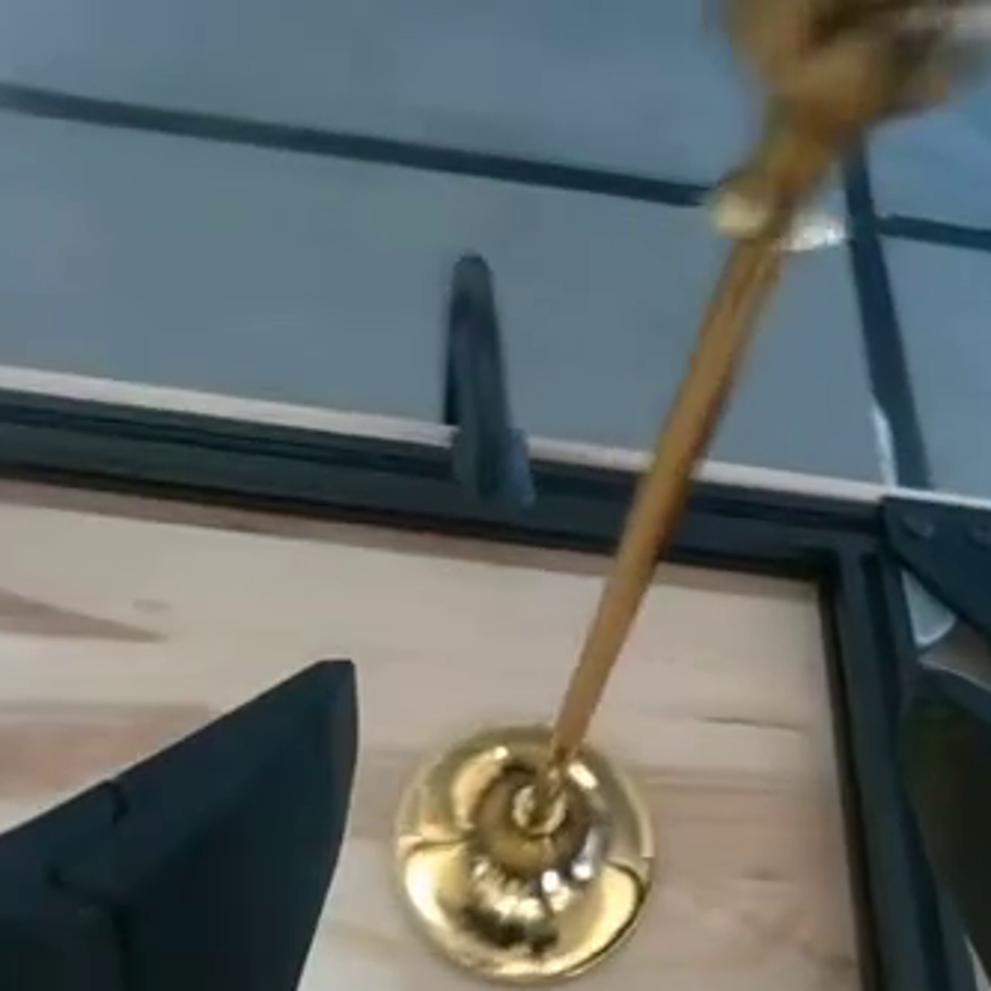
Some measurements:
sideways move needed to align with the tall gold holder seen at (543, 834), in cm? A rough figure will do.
1 centimeter to the left.

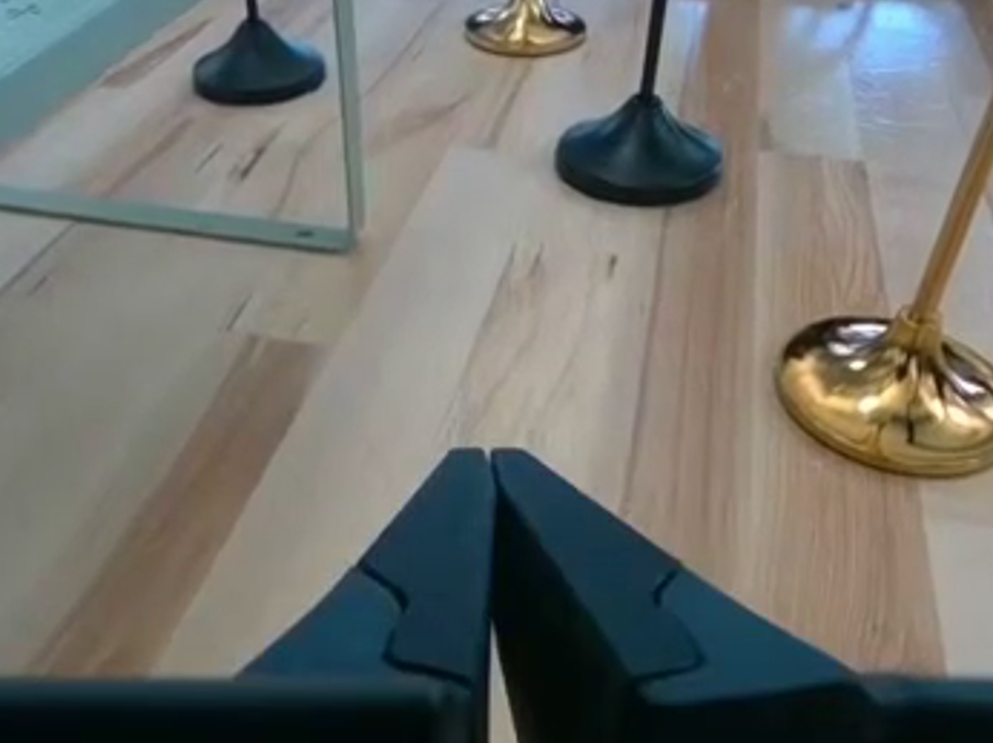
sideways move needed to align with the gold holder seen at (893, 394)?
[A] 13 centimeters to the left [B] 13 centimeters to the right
B

